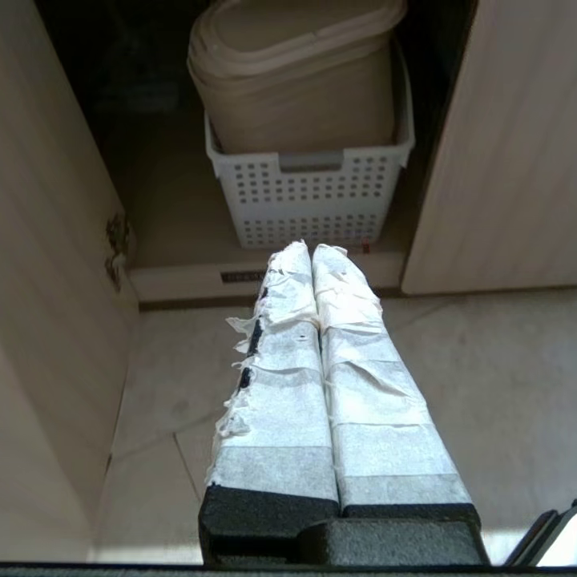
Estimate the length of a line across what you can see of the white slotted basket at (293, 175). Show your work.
Real span: about 25.5 cm
Edges: (225, 200), (414, 133)
Apparent span = sqrt((414 - 225)^2 + (200 - 133)^2) = 201 px
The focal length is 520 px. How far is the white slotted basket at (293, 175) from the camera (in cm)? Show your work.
Distance = focal length * real span / apparent span = 520 * 25.5 / 201 = 66.0 cm
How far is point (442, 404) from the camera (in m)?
0.734
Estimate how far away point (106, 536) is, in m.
0.671
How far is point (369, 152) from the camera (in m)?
0.623
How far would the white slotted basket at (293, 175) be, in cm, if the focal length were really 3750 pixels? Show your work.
Distance = focal length * real span / apparent span = 3750 * 25.5 / 201 = 475.7 cm
